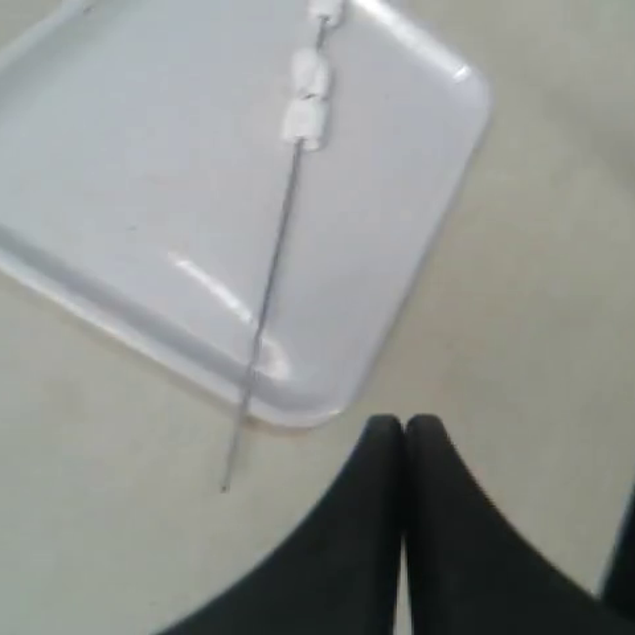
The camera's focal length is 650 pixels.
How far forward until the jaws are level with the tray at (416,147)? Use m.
~0.299 meters

